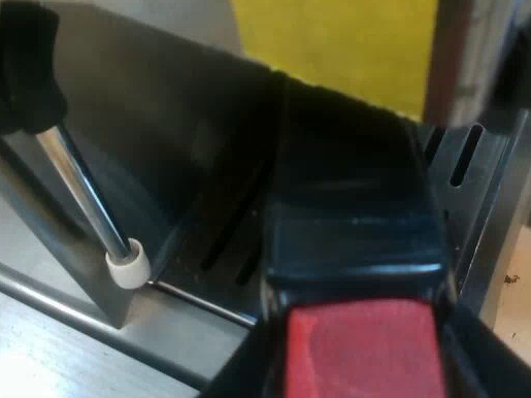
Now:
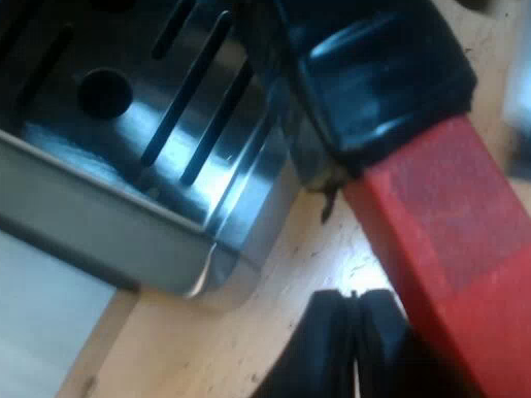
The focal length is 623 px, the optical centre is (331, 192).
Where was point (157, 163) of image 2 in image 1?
hidden
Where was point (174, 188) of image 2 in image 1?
hidden
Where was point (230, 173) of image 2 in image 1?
hidden
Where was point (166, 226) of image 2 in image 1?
hidden
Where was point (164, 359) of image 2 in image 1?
out of view
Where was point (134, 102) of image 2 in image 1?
hidden
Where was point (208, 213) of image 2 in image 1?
hidden
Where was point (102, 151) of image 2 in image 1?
hidden
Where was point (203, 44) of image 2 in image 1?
hidden
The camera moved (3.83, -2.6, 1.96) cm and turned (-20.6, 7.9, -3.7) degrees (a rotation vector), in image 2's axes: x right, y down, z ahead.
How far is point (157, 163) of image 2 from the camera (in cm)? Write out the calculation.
Match in image 1: hidden, so can't triangulate
Depth by eye ≈ 22.2 cm
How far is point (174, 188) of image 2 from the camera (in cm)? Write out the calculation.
Match in image 1: hidden, so can't triangulate
Depth by eye ≈ 22.1 cm
